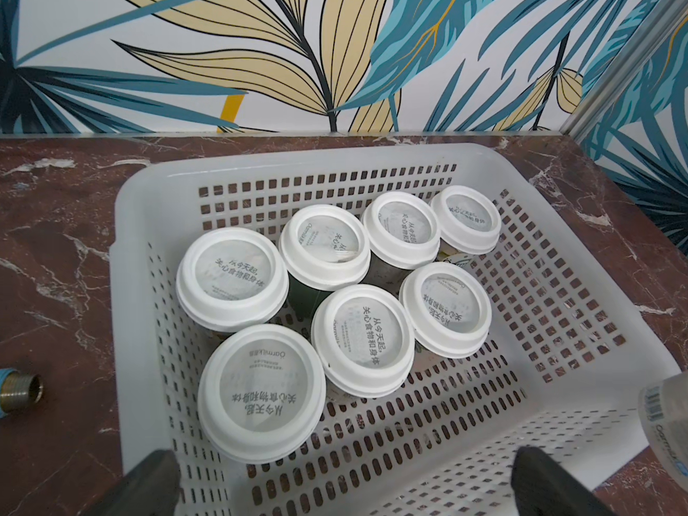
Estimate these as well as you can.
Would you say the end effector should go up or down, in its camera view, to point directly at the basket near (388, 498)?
The answer is down.
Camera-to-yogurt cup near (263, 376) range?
Maybe 0.207 metres.
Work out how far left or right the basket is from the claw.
It's 0.031 metres right.
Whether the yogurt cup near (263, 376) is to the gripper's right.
no
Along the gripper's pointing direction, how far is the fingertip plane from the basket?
About 0.088 metres.
